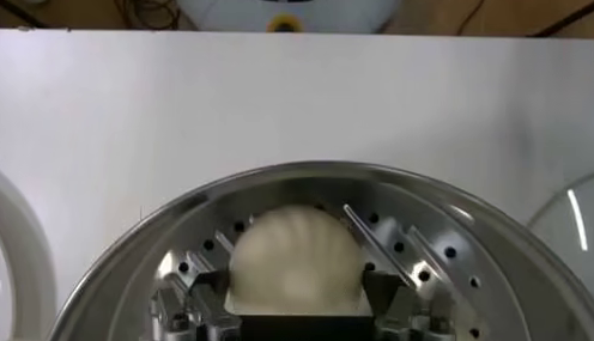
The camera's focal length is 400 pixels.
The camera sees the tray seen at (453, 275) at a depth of 257 millimetres.
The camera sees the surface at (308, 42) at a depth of 416 millimetres.
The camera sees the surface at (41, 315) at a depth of 397 millimetres.
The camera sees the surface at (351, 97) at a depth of 414 millimetres.
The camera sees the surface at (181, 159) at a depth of 404 millimetres.
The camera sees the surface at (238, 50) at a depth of 412 millimetres.
